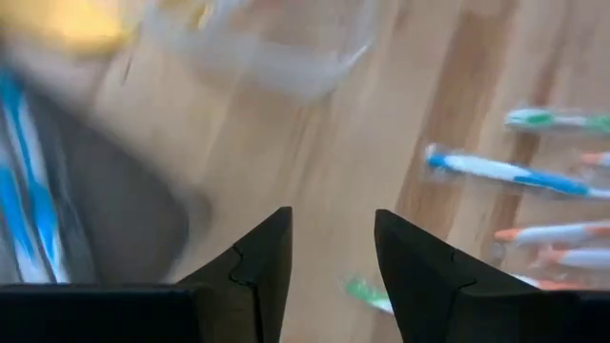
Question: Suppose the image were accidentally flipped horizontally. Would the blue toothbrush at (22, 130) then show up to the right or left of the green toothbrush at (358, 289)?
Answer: Right.

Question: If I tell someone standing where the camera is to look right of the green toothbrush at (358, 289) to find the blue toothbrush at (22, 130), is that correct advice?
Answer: No.

